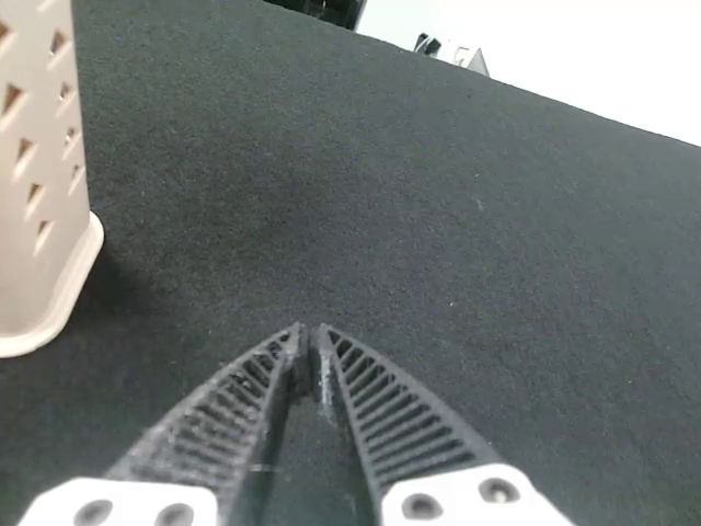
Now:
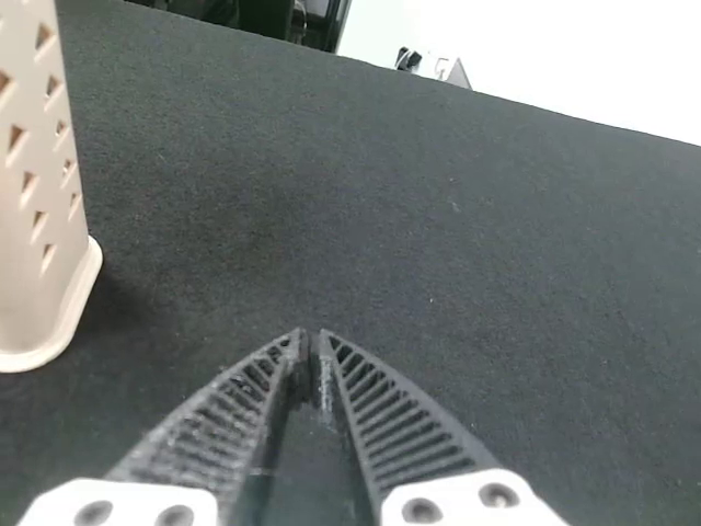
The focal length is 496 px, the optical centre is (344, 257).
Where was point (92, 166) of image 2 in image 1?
[98, 135]
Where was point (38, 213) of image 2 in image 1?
[35, 185]
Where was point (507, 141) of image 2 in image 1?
[536, 138]
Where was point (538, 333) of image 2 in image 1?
[561, 347]
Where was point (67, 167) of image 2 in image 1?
[70, 135]
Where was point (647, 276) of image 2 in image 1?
[675, 292]
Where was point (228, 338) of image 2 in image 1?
[234, 332]
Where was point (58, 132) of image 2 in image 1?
[62, 95]
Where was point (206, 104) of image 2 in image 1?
[223, 77]
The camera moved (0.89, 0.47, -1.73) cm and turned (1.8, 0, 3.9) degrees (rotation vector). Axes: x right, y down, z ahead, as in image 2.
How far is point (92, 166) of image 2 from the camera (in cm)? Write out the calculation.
Same point in image 1: (98, 135)
Lens distortion: small
With the camera's turn undone = (98, 135) rotated by (-1.8, 0, -3.9) degrees = (92, 168)
Parallax in y = 168 - 166 = 2 px, too small to triangulate
Depth by eye ~ 27.4 cm
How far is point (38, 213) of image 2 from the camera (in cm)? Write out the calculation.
Same point in image 1: (35, 185)
Lens distortion: small
With the camera's turn undone = (35, 185) rotated by (-1.8, 0, -3.9) degrees = (32, 222)
Parallax in y = 222 - 213 = 9 px, too small to triangulate
Depth by eye ~ 18.2 cm
